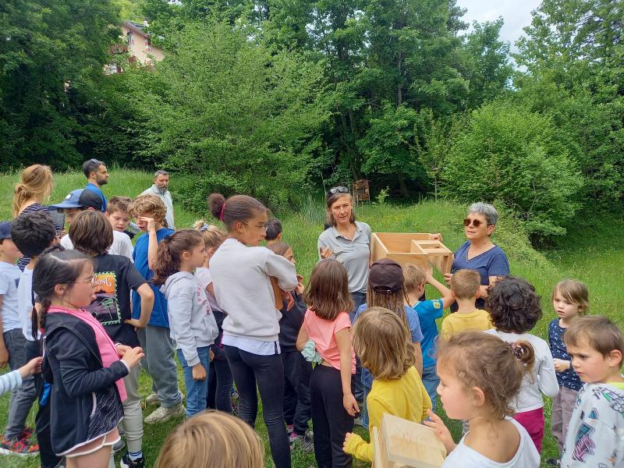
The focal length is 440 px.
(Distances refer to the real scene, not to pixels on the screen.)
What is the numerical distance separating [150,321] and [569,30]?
27480mm

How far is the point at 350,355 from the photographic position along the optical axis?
9.00 feet

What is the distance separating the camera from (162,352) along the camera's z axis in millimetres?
3832

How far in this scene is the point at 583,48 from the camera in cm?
2230

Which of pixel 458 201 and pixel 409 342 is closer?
pixel 409 342

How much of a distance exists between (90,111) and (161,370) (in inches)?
942

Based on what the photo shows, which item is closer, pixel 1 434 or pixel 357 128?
pixel 1 434

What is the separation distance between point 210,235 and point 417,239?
9.30 ft

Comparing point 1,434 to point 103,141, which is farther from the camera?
point 103,141

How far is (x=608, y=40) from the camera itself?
21.7 m

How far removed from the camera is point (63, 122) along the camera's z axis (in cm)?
2173

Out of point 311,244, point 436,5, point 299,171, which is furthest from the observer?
point 436,5

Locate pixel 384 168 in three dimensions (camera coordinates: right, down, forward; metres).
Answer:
(3.91, -3.49, 23.55)

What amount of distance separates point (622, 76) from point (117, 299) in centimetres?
2336

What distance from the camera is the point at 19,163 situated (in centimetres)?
2062

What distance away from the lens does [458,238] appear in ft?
34.4

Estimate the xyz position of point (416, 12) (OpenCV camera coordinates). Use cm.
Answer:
(531, -1128, 2239)

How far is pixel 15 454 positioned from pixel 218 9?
26.0 metres

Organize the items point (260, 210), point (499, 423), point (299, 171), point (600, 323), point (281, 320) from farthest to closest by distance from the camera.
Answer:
1. point (299, 171)
2. point (281, 320)
3. point (260, 210)
4. point (600, 323)
5. point (499, 423)

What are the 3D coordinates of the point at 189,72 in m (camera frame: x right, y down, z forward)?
(-3.71, -4.92, 13.34)

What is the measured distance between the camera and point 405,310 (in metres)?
3.00

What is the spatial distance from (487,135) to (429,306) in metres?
12.9

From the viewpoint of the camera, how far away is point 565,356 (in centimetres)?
329
